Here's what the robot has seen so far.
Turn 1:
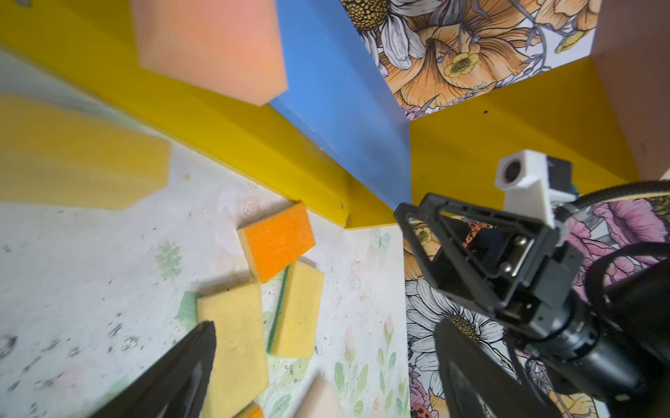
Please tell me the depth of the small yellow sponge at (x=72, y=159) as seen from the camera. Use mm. about 114 mm
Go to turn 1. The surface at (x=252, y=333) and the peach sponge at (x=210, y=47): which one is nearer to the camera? the peach sponge at (x=210, y=47)
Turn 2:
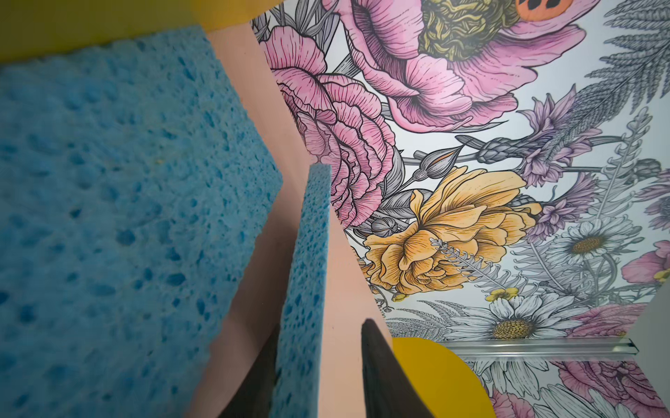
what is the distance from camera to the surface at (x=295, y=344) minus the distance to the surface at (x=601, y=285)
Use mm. about -423 mm
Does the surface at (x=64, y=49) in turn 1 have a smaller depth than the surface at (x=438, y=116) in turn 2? yes
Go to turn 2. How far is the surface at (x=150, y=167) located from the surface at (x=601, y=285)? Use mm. about 777 mm
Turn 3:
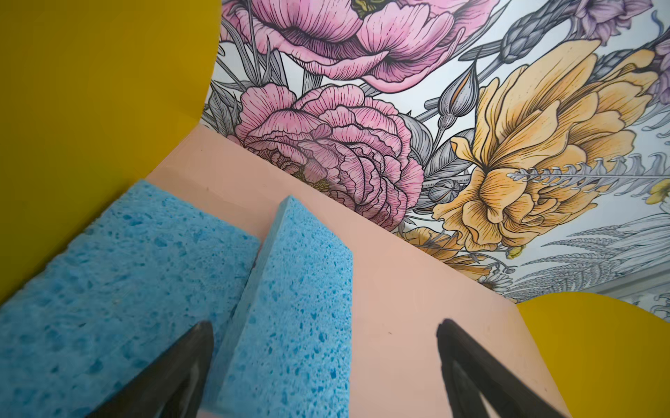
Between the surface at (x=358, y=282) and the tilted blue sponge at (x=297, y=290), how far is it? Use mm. about 75 mm
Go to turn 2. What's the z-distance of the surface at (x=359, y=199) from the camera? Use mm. about 413 mm
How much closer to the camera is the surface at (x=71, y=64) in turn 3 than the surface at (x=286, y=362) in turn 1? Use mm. 264 mm
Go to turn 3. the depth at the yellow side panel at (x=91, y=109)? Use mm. about 79 mm
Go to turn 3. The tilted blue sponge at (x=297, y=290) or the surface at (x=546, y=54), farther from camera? the surface at (x=546, y=54)
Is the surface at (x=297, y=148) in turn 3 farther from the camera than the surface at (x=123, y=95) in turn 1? yes
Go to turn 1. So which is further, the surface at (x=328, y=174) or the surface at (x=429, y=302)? the surface at (x=429, y=302)
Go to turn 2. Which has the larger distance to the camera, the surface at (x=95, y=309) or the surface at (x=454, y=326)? the surface at (x=454, y=326)
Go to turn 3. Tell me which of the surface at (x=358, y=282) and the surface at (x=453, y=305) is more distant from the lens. the surface at (x=453, y=305)
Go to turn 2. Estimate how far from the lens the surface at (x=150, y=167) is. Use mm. about 67 mm
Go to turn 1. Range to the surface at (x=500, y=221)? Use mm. about 167 mm
